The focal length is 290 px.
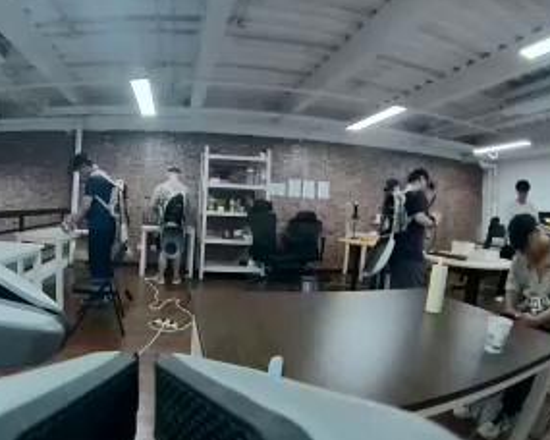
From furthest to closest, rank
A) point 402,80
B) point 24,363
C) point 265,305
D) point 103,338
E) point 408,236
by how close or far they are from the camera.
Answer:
point 402,80 > point 408,236 > point 103,338 > point 265,305 > point 24,363

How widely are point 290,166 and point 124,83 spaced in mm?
3057

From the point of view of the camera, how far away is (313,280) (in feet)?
12.623

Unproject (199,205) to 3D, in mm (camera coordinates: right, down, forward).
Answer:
(-1176, -230, 4604)

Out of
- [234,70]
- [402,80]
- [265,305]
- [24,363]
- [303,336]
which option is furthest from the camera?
[402,80]

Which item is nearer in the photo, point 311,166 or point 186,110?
point 186,110

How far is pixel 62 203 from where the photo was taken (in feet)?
12.508

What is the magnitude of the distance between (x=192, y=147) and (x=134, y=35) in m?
2.202

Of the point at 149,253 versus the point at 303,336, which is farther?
the point at 149,253

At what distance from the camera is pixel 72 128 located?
12.321ft

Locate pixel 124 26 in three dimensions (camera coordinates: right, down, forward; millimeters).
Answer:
(-1348, -2008, 2330)

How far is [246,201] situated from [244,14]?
8.778ft

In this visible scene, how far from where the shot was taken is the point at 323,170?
5.488 m

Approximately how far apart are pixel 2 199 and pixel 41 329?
5.401m

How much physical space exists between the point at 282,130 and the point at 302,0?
2.728 metres

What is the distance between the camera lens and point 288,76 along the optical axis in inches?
159.87

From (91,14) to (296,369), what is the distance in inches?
123.98

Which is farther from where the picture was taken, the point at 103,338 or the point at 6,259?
the point at 103,338

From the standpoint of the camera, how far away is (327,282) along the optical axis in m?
4.996

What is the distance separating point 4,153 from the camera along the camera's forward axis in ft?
11.007

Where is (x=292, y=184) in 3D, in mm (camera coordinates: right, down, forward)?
(307, -608, 5252)

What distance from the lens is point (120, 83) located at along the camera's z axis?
347.1 cm

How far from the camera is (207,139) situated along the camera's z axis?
468.0cm
